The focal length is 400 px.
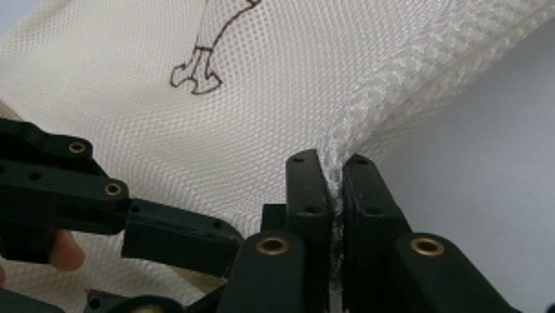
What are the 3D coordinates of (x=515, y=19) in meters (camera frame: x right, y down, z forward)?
(0.078, -0.045, 0.127)

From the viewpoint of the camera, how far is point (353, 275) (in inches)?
3.08

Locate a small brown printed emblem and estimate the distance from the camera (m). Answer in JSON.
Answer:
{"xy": [208, 37], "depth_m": 0.245}

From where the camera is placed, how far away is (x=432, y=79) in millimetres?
122

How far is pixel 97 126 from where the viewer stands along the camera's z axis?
0.23m

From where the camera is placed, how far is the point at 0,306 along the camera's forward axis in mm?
102

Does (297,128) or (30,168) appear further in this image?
(297,128)

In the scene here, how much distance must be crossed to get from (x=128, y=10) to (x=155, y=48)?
0.05 meters

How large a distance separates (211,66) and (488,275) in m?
0.18

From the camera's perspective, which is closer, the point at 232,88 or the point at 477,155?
the point at 477,155

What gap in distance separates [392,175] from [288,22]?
0.10 meters

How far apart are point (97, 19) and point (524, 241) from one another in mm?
310

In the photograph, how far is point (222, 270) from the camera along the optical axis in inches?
5.03

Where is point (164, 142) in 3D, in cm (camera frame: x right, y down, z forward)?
(-6.0, -0.7, 21.4)

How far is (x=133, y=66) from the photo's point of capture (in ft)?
0.87

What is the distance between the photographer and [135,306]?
0.193 feet

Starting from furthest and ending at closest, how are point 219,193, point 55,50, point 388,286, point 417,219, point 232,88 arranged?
point 55,50
point 232,88
point 219,193
point 417,219
point 388,286

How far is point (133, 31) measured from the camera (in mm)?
284
